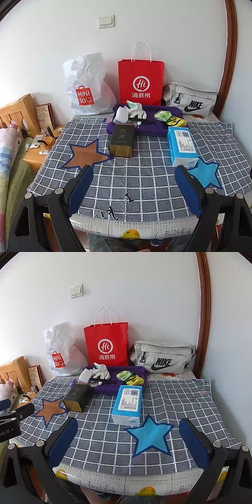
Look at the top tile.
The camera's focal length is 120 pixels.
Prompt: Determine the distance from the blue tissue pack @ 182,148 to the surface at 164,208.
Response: That's roughly 20.0 centimeters.

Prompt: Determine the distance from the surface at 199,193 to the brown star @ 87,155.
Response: That's roughly 40.8 centimeters.

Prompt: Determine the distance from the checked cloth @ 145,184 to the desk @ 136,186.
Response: That's roughly 2.9 centimeters.

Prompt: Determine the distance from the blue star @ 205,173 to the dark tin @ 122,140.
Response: That's roughly 31.6 centimeters.

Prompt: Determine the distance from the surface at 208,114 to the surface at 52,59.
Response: That's roughly 110.6 centimeters.

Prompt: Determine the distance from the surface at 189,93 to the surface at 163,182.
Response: That's roughly 49.9 centimeters.

